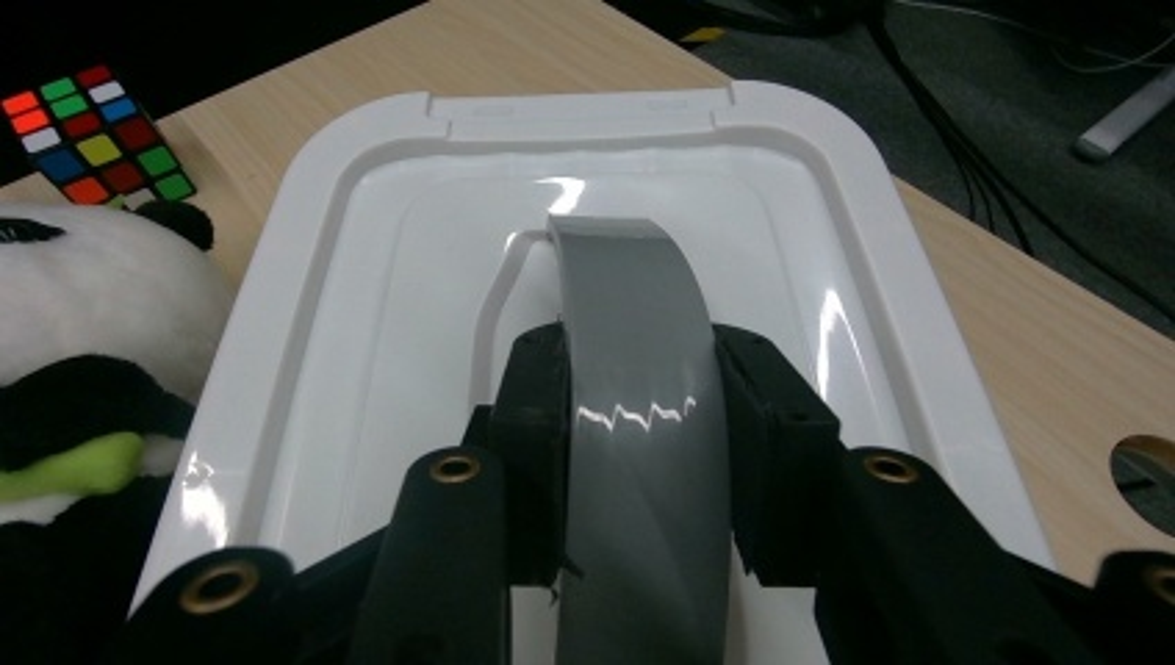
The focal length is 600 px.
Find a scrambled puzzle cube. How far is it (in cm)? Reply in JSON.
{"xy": [95, 145], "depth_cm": 30.7}
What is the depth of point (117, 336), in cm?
20.3
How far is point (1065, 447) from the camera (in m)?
0.280
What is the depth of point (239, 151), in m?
0.379
